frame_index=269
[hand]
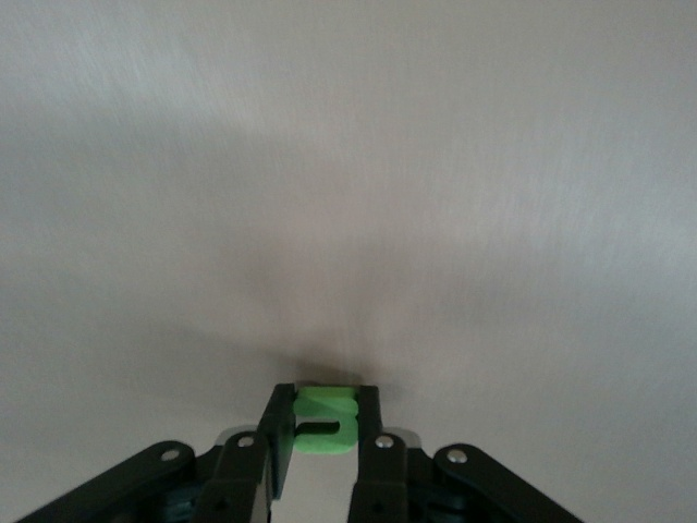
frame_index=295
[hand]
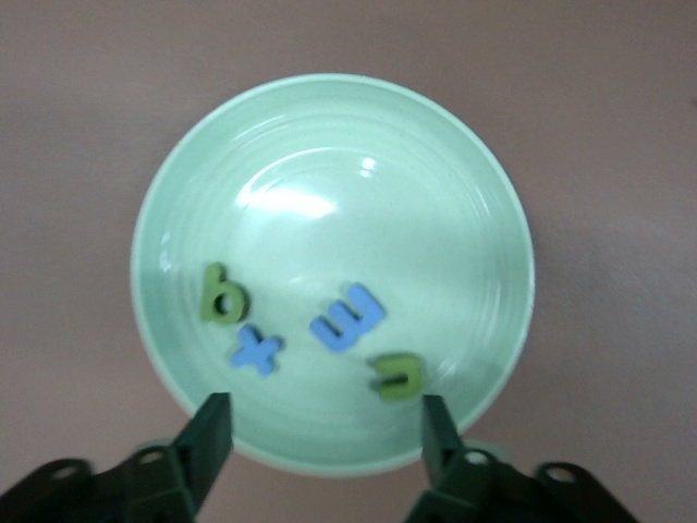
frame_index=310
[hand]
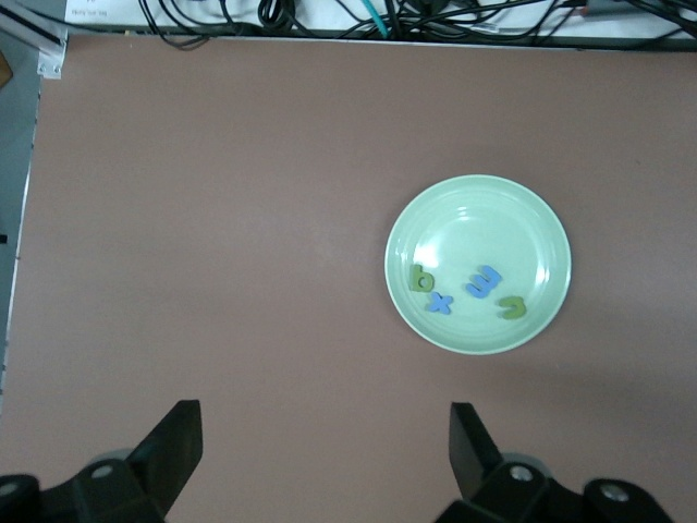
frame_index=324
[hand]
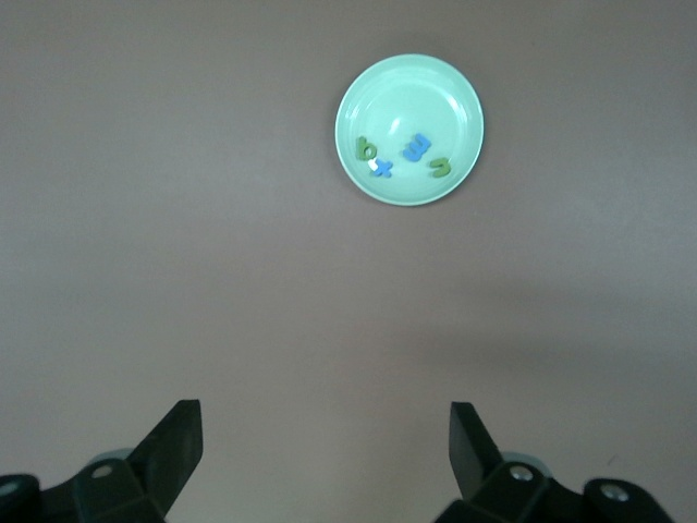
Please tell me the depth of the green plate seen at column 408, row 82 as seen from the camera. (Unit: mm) Depth: 583 millimeters.
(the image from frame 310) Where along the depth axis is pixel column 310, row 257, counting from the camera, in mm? About 541 millimeters from the camera.
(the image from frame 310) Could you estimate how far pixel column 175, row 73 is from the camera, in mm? Around 596 millimeters.
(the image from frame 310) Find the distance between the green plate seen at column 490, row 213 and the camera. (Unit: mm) It's 485 millimeters away.
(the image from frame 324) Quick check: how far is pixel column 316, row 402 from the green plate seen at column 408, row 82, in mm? Looks like 486 millimeters.
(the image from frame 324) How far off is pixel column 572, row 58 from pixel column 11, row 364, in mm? ~970 millimeters
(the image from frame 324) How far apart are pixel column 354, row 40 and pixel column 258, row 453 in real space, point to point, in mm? Around 635 millimeters.
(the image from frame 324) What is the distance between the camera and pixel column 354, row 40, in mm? About 588 millimeters from the camera.
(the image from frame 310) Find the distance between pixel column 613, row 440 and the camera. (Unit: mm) Its depth is about 455 millimeters.
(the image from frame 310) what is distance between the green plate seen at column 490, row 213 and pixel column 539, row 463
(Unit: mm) Around 289 millimeters, point to point.
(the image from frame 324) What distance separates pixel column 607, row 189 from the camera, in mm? Looks like 576 millimeters.
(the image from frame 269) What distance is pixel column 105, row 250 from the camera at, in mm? Somewhere near 153 millimeters.
